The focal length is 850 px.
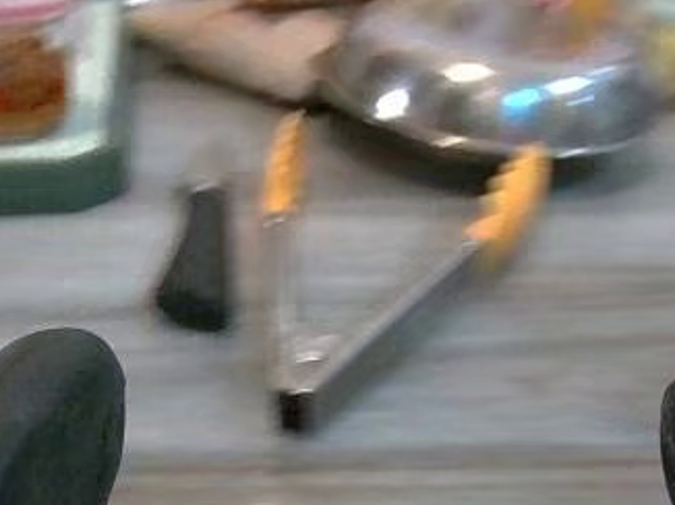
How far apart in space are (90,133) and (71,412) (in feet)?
0.998

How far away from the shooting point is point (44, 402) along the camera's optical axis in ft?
0.258

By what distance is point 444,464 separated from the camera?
21.4 cm

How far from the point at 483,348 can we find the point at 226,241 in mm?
97

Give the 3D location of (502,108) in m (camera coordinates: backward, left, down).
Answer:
(-0.361, -0.069, -0.059)

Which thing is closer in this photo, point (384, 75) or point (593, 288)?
point (593, 288)

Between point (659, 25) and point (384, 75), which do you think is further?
point (659, 25)

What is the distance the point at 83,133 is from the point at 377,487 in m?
0.228

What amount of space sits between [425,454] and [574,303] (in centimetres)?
9.7

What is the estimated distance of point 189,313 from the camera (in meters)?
0.261

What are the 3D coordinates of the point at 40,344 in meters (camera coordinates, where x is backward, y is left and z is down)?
(-0.092, 0.032, 0.010)

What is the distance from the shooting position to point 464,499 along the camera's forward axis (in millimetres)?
203

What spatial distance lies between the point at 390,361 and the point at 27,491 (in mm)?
185

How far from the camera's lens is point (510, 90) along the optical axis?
14.28 inches

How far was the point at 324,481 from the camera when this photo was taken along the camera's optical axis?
8.17 inches

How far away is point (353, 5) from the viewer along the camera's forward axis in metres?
0.482

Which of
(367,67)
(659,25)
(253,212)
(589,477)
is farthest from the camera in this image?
(659,25)

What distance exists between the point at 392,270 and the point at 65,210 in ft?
0.448

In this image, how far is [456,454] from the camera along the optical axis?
0.713 ft

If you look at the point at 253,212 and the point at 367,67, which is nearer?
the point at 253,212

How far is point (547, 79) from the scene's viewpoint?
365 millimetres

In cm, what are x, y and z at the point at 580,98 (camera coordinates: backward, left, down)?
(-36.5, -10.3, -6.4)

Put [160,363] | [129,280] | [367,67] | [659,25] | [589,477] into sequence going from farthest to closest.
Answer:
[659,25] → [367,67] → [129,280] → [160,363] → [589,477]
